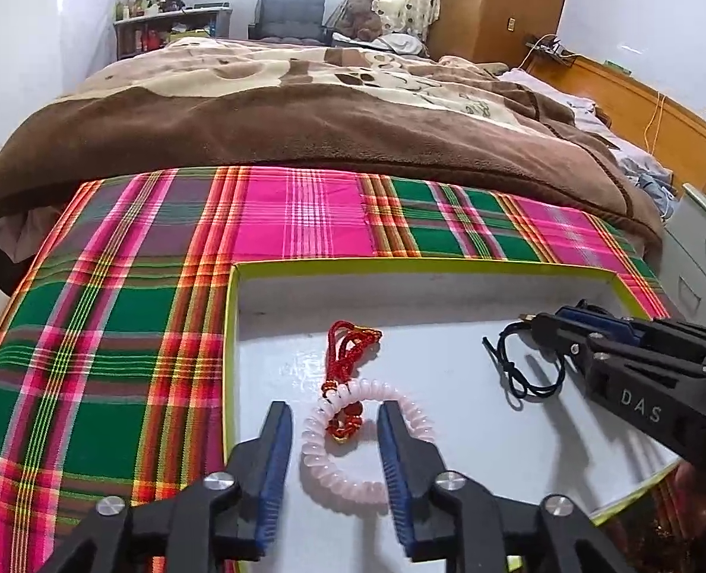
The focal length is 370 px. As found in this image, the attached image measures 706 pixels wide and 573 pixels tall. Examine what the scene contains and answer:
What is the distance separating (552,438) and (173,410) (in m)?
0.189

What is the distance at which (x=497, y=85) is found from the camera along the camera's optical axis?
3.808ft

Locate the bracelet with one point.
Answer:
(363, 451)

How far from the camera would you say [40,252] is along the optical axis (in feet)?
0.659

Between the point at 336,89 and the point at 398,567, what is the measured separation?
835 millimetres

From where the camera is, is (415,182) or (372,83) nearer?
(415,182)

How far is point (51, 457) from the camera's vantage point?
107 millimetres

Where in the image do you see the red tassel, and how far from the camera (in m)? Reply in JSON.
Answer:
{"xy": [350, 341], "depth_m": 0.179}

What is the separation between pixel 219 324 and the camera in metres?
0.182

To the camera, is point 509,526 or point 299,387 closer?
point 509,526

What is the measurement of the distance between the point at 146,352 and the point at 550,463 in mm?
212

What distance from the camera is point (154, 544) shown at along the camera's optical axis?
0.056 meters

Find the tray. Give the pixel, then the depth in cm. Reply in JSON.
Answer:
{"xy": [461, 270], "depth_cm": 20.6}

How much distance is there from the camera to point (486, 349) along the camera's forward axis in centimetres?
19.7

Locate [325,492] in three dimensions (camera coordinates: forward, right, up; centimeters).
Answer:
(12.7, -1.0, -8.1)

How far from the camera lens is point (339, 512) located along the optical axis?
0.122m

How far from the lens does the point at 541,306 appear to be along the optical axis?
0.231 metres

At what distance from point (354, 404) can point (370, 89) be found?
2.711 ft

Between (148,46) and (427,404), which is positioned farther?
(148,46)

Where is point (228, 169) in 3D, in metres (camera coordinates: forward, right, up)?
(0.304, -0.110, 0.107)
